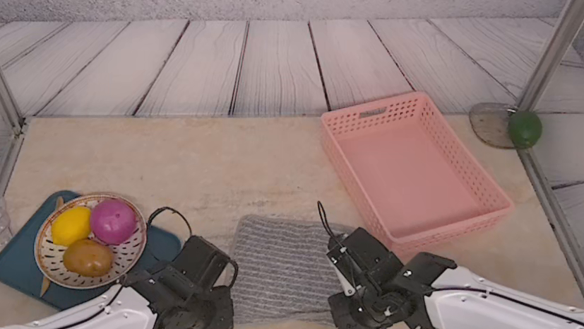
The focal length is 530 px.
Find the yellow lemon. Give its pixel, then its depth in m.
(72, 224), 0.997 m
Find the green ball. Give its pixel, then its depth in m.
(525, 129), 1.164 m
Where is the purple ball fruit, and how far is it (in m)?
(113, 220), 0.975 m
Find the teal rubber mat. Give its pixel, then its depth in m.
(18, 263), 0.991 m
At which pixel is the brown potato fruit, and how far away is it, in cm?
(90, 257), 94.0 cm
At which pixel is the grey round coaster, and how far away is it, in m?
(492, 122), 1.229 m
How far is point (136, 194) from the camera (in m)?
1.102
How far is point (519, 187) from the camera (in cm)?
111.1
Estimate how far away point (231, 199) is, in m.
1.092
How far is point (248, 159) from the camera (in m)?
1.172
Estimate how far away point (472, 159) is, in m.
1.054
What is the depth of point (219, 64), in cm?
115.7
